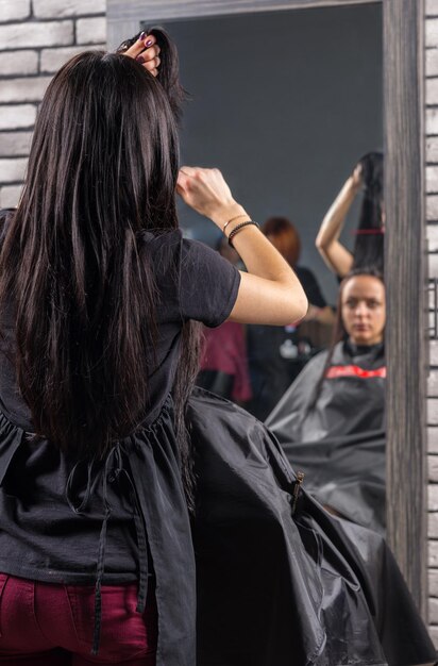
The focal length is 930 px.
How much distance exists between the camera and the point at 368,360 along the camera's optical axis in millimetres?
3080

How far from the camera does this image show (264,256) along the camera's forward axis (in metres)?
1.60

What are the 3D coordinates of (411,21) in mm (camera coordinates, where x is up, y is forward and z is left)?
(990, 2967, -615)

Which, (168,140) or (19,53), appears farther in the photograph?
(19,53)

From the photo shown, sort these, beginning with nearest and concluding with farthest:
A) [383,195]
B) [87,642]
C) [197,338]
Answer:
[87,642] → [197,338] → [383,195]

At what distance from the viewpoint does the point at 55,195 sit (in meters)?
1.42

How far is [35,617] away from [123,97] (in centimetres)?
80

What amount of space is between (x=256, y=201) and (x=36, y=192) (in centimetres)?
176

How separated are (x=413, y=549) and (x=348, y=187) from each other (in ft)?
3.96

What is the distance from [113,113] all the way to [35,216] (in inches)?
7.8

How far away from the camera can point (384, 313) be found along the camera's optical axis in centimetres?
306

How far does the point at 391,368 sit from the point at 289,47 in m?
1.11

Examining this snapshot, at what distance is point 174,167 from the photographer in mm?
1506

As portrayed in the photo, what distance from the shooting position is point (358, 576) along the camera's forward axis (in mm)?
2135

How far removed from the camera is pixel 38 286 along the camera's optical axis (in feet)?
4.66

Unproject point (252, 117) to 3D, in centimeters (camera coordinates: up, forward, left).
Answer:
(72, 312, -11)

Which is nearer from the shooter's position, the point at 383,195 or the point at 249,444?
the point at 249,444

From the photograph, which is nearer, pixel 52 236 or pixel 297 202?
pixel 52 236

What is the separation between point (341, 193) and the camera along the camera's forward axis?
304cm

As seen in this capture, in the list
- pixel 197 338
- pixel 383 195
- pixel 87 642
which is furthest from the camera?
pixel 383 195

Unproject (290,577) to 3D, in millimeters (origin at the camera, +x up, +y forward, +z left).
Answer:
(-492, 1879, -145)

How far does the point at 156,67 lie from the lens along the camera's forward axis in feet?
5.95

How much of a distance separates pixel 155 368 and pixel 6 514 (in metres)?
0.33
